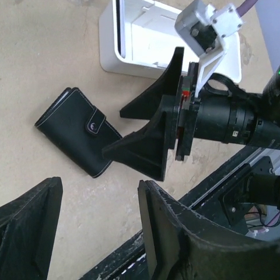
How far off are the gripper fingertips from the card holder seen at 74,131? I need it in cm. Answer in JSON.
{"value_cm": 17.7}
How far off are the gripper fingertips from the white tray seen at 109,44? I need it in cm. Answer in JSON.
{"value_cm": 24.1}
